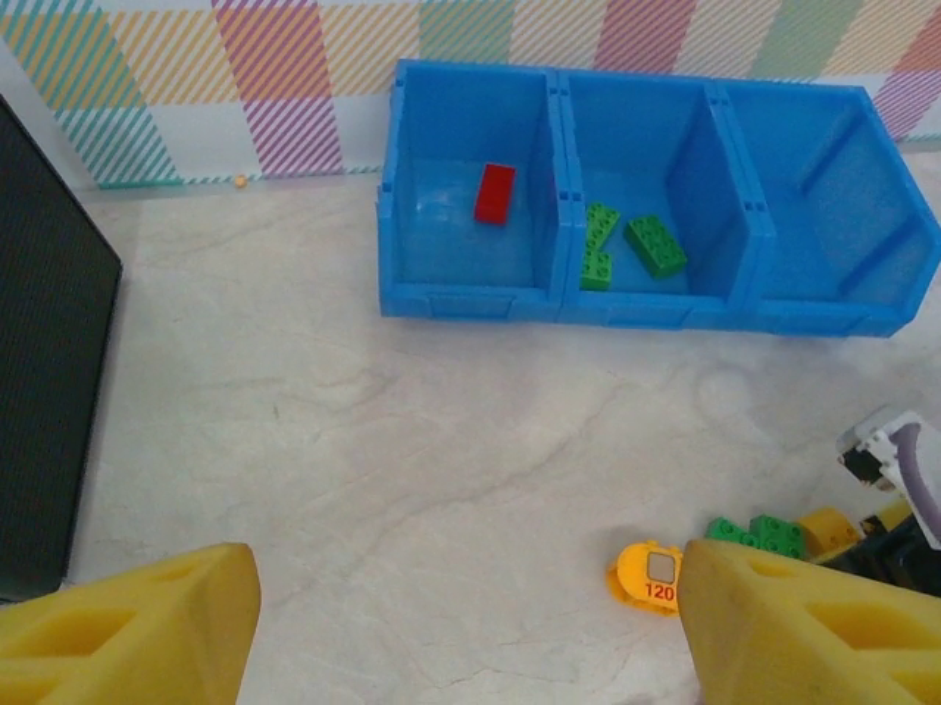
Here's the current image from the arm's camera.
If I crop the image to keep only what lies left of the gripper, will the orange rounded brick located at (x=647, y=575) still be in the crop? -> no
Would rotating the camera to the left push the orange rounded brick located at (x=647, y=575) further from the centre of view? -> yes
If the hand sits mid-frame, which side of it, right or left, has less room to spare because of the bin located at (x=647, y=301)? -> right
